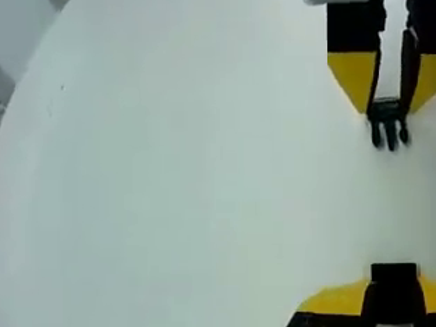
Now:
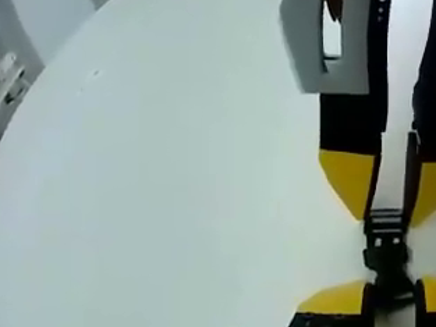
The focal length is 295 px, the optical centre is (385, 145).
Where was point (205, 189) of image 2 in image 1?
[196, 186]
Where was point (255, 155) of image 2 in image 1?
[242, 140]
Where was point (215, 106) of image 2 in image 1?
[191, 93]
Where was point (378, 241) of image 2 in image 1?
moved
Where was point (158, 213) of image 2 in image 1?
[152, 220]
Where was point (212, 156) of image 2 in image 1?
[197, 148]
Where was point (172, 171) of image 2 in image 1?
[158, 172]
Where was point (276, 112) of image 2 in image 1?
[257, 89]
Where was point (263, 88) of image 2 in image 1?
[240, 65]
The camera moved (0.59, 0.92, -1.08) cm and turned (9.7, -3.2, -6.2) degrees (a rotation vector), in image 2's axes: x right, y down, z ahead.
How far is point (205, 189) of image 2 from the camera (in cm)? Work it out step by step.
In image 1: (196, 186)
Lens distortion: too large to triangulate
Estimated depth ~ 15.4 cm
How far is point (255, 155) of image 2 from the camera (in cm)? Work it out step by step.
In image 1: (242, 140)
Lens distortion: too large to triangulate
Estimated depth ~ 16.8 cm
